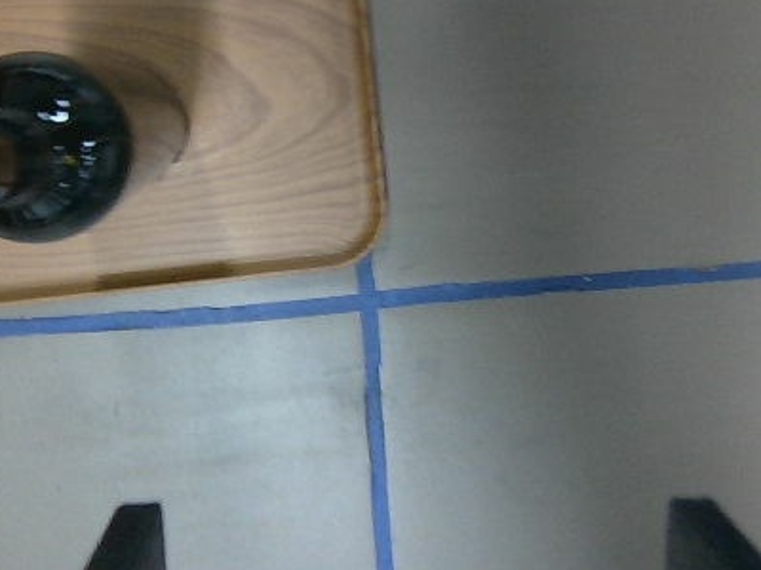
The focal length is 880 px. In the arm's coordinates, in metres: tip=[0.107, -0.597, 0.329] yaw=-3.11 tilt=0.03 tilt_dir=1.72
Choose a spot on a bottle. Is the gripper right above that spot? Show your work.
Bottle: pixel (25, 154)
Going straight down, the gripper lands at: (362, 231)
Gap right in the picture ≈ -0.111 m
Gap up in the picture ≈ 0.059 m
Picture right, in the arm's axes = (cos(yaw), sin(yaw)) = (cos(-3.11), sin(-3.11)) = (-1.000, -0.032)
Picture up, in the arm's axes = (-sin(yaw), cos(yaw)) = (0.032, -1.000)
Move = gap right * picture right + gap up * picture up = -0.111 * (-1.000, -0.032) + 0.059 * (0.032, -1.000) = (0.113, -0.055) m
New position = tip + move = (0.107, -0.597) + (0.113, -0.055) = (0.220, -0.652) m
Distance to move = sqrt(0.113^2 + (-0.055)^2) = 0.126 m
Lined up (within 0.02 m)? 0.126 >= 0.02, so no
